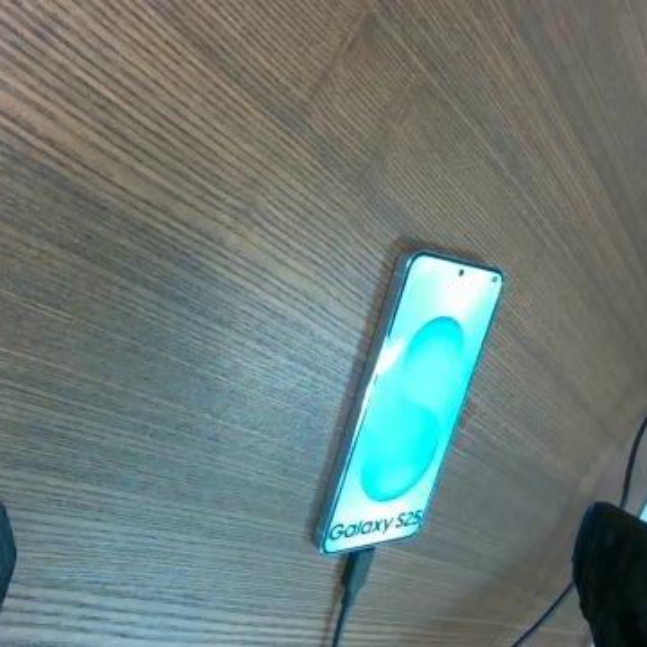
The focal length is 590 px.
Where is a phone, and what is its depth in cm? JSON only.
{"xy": [443, 293], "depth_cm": 25.6}
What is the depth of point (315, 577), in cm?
28.0
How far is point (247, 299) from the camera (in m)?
0.205
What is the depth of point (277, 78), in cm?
18.4
